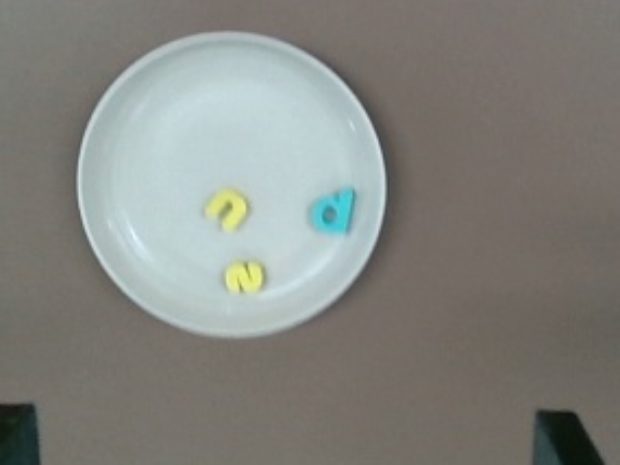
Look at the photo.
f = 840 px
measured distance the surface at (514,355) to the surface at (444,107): 18 centimeters.
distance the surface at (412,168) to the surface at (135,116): 18 centimeters.
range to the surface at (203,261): 58 centimeters.
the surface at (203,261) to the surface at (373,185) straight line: 13 centimeters.
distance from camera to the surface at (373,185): 54 centimeters.
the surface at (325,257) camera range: 57 centimeters.
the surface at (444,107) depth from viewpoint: 55 centimeters.
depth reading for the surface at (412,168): 56 centimeters.
